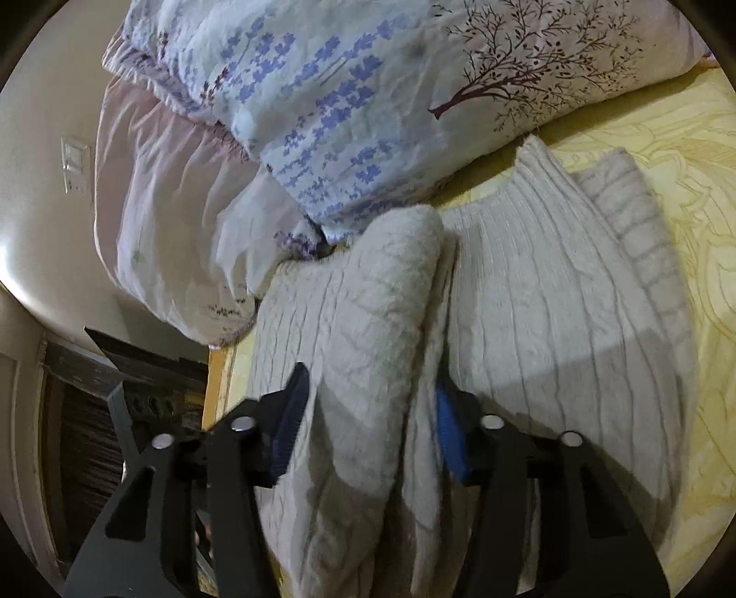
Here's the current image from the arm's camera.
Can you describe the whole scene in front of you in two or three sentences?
My gripper is reaching over a bed, with its two jaws on either side of a raised fold of a ribbed knit garment. Pillows with printed plant designs lie beyond the garment. A wall with a switch plate and a darker area of the room are visible on the left.
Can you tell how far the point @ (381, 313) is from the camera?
115 millimeters.
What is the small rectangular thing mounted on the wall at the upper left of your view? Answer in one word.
Switch
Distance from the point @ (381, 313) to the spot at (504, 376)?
55 millimeters.
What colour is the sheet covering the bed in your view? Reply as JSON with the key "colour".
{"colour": "yellow"}
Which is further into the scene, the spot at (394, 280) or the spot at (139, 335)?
The spot at (139, 335).
